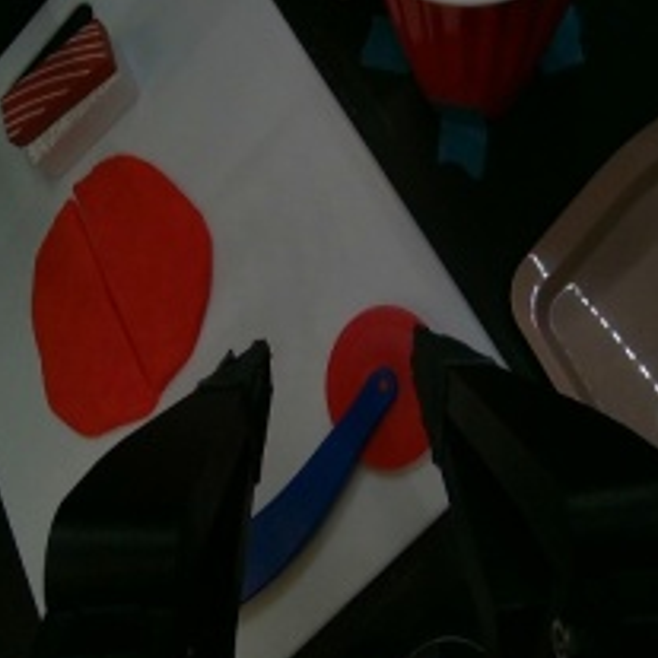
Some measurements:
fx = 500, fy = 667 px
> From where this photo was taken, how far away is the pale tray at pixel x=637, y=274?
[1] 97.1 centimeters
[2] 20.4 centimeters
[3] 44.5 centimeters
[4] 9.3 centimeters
2
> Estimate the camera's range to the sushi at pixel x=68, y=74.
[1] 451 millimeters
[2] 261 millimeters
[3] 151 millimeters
2
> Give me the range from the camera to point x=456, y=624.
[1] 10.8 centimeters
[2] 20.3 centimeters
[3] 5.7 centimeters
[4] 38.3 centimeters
2
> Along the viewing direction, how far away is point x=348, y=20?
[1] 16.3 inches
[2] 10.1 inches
2
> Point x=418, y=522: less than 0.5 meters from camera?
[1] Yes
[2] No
1
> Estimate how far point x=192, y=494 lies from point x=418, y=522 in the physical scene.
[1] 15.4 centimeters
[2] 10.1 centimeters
1
